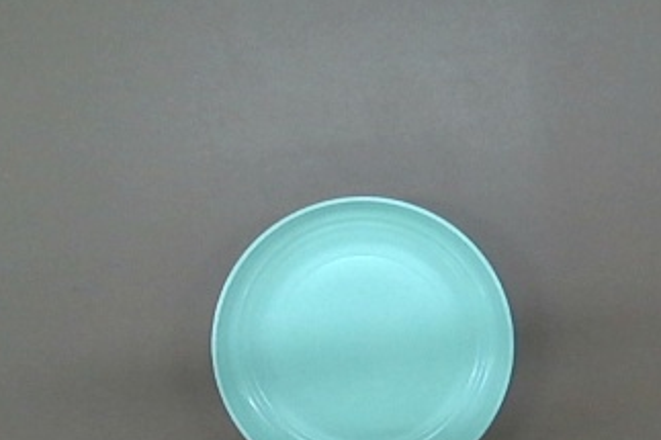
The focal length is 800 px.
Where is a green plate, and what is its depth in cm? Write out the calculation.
Location: (363, 340)
Edge pixels: (213, 345), (512, 345)
Size in pixels = 512 − 213 = 299 px
Actual size ≈ 19.8 cm
Distance = focal length × actual size / size in pixels = 800 × 19.8 / 299 = 53.0 cm
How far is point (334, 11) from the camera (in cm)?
51.3
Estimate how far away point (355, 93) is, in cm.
52.1
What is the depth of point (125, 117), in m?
0.52
